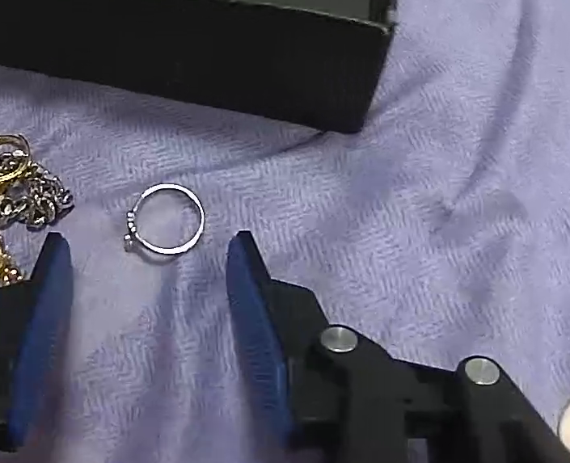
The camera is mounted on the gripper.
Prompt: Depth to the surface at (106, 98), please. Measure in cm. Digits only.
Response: 14.8

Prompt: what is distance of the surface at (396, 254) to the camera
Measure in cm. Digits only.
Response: 13.0

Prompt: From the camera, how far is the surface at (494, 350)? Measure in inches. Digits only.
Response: 4.7

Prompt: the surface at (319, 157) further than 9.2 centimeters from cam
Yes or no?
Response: yes

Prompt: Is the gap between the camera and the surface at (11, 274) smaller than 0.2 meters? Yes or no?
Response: yes

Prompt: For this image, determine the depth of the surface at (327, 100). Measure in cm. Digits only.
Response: 13.5

